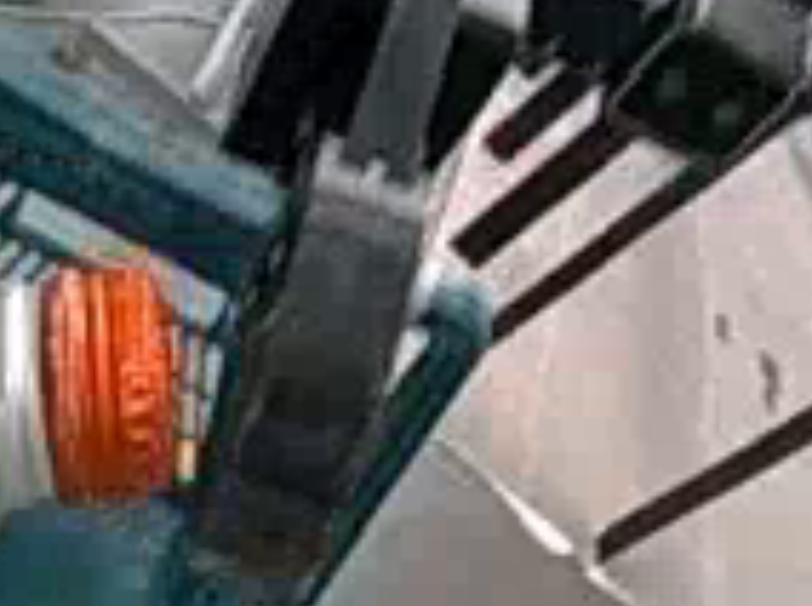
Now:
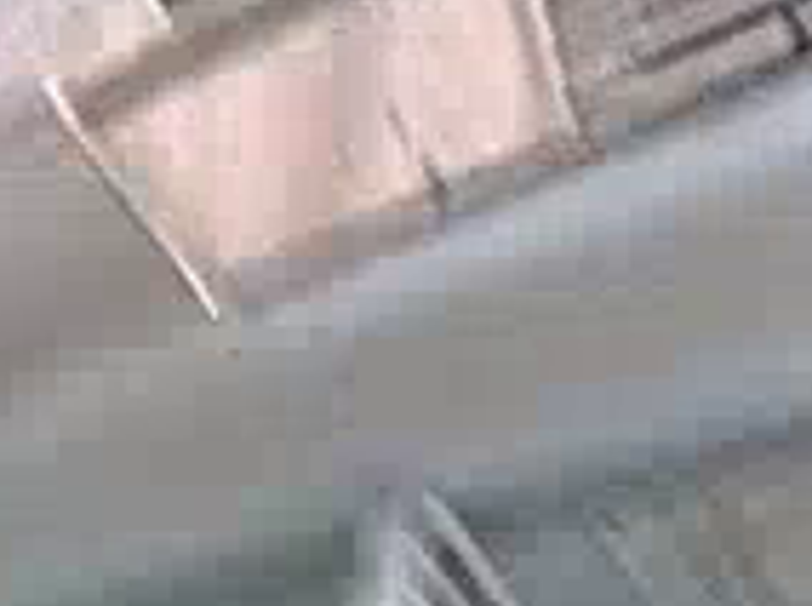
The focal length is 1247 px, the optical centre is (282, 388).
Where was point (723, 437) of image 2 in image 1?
out of view
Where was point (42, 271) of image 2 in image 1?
[400, 557]
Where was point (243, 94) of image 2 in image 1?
[563, 337]
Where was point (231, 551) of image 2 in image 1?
out of view
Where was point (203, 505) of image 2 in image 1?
out of view
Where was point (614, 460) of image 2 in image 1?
out of view
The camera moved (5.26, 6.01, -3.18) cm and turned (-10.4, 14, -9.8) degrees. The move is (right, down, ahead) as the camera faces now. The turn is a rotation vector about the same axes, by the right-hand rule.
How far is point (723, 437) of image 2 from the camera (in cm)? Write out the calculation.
In image 1: out of view, so can't triangulate
Depth by eye ≈ 36.9 cm
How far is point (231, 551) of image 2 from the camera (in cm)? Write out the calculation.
In image 1: out of view, so can't triangulate
Depth by eye ≈ 44.9 cm
